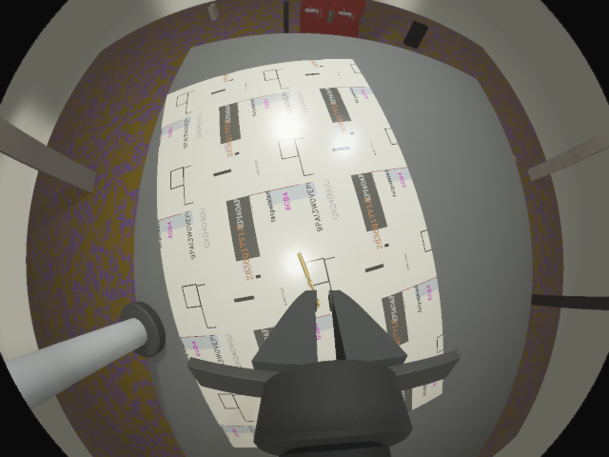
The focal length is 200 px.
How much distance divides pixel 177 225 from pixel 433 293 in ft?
1.294

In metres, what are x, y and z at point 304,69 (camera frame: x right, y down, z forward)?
(-0.001, -0.306, 0.309)

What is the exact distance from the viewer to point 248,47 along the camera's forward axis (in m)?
0.318

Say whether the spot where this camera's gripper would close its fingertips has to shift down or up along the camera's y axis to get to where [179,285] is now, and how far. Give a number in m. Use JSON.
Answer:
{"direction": "down", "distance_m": 0.031}

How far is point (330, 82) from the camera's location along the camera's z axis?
0.306 meters

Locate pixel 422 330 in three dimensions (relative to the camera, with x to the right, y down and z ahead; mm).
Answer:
(180, 156, 249)

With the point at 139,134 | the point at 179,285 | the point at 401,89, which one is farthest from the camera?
the point at 139,134

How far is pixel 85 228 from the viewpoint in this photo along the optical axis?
43.96 inches

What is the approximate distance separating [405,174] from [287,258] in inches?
8.60

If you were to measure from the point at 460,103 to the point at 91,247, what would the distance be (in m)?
2.440

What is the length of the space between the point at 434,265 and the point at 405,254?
5.7cm

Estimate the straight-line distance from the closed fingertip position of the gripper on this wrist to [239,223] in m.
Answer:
0.162

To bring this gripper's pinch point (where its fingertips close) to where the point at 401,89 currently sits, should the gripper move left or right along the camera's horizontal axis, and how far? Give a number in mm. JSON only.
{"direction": "right", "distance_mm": 184}

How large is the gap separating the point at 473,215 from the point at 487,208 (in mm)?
56

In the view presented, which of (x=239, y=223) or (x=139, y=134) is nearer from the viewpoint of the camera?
(x=239, y=223)

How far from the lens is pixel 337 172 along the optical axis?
0.278 m

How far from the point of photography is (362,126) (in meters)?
0.293

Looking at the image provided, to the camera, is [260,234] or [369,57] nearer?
[260,234]

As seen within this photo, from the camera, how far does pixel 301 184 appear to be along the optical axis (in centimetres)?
27.3

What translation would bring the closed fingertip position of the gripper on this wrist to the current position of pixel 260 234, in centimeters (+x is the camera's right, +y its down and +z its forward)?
(-7.1, -4.1, 11.4)

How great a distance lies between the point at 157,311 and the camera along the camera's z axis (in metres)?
0.234

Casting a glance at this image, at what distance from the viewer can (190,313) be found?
23.8 cm

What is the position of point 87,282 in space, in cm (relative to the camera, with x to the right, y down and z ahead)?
(-197.9, 48.9, 104.7)

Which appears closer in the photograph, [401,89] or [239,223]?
[239,223]

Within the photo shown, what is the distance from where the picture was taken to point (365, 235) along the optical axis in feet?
0.874

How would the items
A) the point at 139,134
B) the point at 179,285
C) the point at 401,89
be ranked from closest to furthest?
the point at 179,285
the point at 401,89
the point at 139,134

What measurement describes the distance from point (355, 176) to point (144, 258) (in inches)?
13.50
